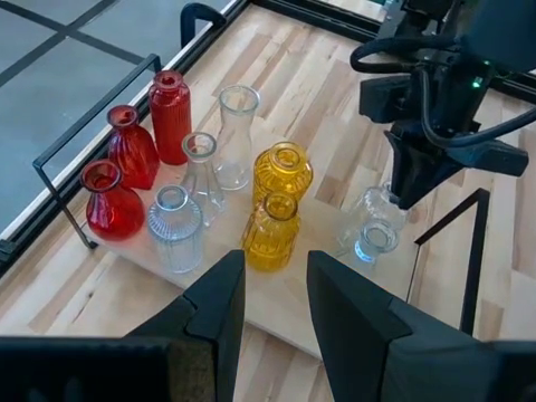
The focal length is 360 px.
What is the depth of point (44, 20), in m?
2.123
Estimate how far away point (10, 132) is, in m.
1.657
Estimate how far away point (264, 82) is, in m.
0.708
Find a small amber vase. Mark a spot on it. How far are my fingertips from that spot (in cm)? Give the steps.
Where the fingertips would meet: pixel (281, 267), depth ~ 11.0 cm
Small amber vase: pixel (274, 221), depth ~ 37.3 cm
Ahead = object depth - fingertip depth = 37.3 - 11.0 = 26.3 cm
Right of the fingertips ~ 1.7 cm
Down from the fingertips ~ -0.1 cm
Distance = sqrt(ahead**2 + right**2 + down**2) = sqrt(26.3**2 + 1.7**2 + (-0.1)**2) = 26.4 cm
